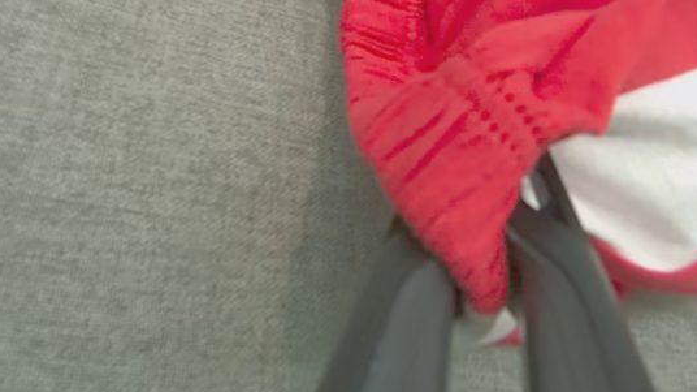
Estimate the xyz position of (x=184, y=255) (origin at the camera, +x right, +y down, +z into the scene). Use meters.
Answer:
(-0.028, 0.010, 0.120)

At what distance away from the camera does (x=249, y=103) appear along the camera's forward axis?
0.13m

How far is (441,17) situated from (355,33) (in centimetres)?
1.9

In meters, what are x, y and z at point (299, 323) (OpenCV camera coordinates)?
(-0.008, 0.023, 0.123)

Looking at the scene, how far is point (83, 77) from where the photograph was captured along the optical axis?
0.12 m

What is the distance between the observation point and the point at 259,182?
129 mm

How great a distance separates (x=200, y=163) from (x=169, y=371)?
0.120ft

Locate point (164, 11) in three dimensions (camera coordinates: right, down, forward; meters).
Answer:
(-0.038, -0.038, 0.135)

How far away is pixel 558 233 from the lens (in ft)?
0.26

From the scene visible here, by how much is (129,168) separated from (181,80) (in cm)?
2.1

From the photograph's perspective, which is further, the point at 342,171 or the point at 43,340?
the point at 342,171

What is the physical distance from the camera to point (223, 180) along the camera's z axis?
0.13 m

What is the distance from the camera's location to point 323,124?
0.14m

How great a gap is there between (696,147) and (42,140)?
0.380 feet

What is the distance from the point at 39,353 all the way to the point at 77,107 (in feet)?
0.14

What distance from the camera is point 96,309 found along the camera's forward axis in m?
0.11

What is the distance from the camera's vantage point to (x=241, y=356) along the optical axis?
0.12 metres

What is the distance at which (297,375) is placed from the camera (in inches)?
4.74

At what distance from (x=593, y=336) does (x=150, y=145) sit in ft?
0.29

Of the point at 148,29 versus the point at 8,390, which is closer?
the point at 8,390

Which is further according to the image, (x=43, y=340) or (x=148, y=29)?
(x=148, y=29)
